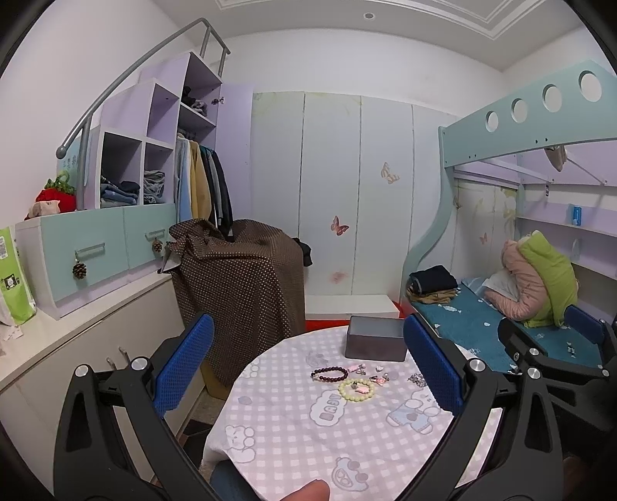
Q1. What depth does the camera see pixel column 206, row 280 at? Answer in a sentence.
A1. As far as I can tell, pixel column 206, row 280 is 0.90 m from the camera.

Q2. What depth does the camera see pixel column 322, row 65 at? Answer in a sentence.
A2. As far as I can tell, pixel column 322, row 65 is 1.36 m from the camera.

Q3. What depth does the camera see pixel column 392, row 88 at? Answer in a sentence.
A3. As far as I can tell, pixel column 392, row 88 is 1.38 m from the camera.

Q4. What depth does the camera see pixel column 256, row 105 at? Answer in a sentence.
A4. As far as I can tell, pixel column 256, row 105 is 1.43 m from the camera.

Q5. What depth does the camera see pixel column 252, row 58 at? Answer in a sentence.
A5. As far as I can tell, pixel column 252, row 58 is 1.35 m from the camera.

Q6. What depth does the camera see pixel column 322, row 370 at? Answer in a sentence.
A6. As far as I can tell, pixel column 322, row 370 is 0.45 m from the camera.

